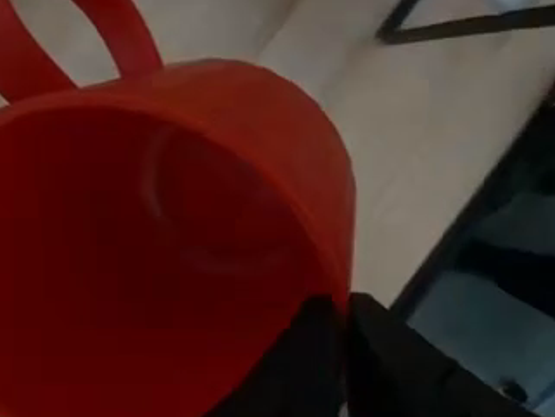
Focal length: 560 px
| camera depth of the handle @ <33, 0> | 0.327 meters |
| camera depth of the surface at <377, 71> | 0.385 meters |
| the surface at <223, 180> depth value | 0.165 meters |
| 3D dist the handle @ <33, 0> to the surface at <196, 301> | 0.249 meters |
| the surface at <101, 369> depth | 0.134 meters |
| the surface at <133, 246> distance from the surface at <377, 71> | 0.272 meters |
